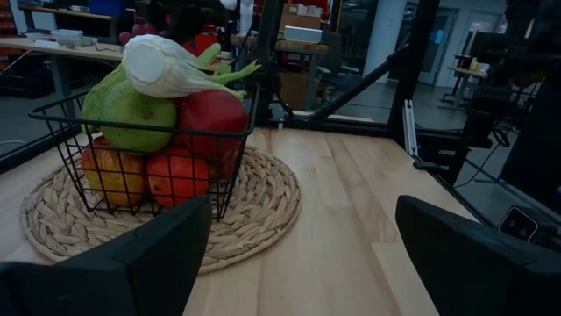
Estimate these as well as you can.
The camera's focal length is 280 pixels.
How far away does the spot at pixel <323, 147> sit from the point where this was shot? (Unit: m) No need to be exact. 0.65 metres.
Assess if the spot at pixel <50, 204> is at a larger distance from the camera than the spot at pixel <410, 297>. Yes.
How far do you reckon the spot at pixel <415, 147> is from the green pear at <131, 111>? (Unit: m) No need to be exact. 0.62 metres.
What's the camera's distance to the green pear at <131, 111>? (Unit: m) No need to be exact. 0.28 metres.
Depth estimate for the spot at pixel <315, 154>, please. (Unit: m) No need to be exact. 0.61 metres.
